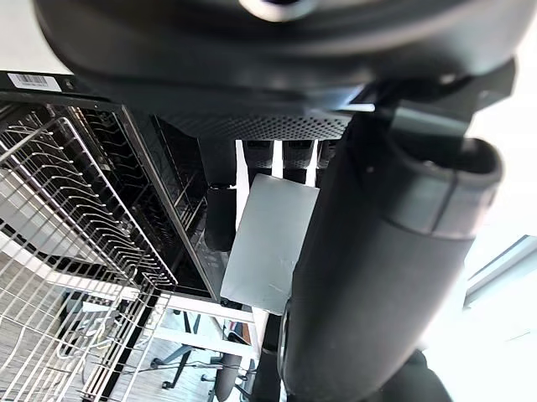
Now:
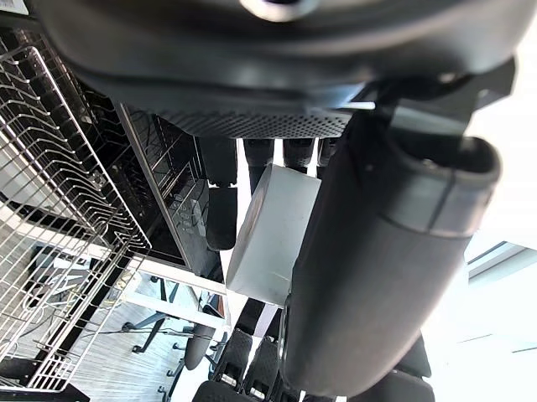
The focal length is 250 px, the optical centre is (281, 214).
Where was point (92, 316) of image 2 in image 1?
[128, 358]
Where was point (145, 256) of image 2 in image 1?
[172, 293]
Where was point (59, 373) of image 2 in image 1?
out of view
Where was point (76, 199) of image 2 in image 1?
[106, 247]
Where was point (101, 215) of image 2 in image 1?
[129, 258]
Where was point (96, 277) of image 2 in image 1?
[128, 320]
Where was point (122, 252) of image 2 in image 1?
[151, 291]
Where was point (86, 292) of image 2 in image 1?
[121, 336]
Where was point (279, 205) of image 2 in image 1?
hidden
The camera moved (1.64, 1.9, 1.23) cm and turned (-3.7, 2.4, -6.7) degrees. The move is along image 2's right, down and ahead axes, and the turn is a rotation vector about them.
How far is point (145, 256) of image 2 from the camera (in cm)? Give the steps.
Match in image 1: (172, 293)
Lens distortion: small
With the camera's turn undone = (172, 293) rotated by (3.7, -2.4, 6.7) degrees = (154, 263)
Parallax in x = 154 - 145 = 9 px, too small to triangulate
Depth: about 65.8 cm
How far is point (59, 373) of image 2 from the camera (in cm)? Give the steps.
Match in image 1: out of view, so can't triangulate
Depth: about 46.6 cm
